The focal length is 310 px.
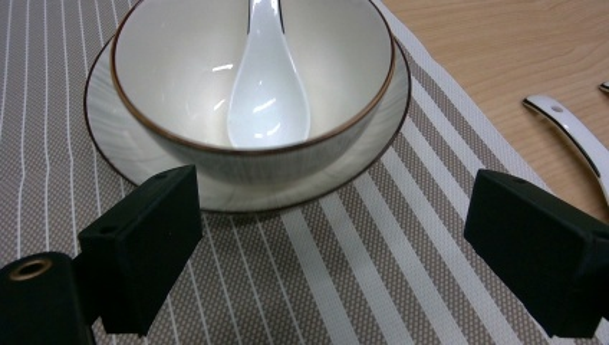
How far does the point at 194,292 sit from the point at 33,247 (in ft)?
0.283

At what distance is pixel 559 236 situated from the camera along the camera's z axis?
0.213 ft

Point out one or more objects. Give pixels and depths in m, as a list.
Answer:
- striped placemat (374,286): 0.150 m
- plate (129,163): 0.148 m

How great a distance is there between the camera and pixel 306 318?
0.468 feet

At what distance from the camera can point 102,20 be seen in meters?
0.250

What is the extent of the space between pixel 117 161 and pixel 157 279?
96 millimetres

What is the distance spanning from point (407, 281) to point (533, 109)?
0.498 ft

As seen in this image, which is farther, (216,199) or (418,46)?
(418,46)

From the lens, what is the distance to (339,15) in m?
0.157

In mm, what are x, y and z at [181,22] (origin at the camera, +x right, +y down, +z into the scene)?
(-61, -75, 154)

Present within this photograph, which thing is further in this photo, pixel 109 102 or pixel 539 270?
pixel 109 102

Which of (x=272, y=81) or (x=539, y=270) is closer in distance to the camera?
(x=539, y=270)

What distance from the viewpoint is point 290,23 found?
0.547 ft

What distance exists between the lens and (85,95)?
0.545 feet

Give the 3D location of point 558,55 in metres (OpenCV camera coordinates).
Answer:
(0.198, -0.092, 0.241)

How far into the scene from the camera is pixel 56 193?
17.0 cm

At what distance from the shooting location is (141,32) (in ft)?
0.451

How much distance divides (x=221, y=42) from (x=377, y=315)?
15.9cm
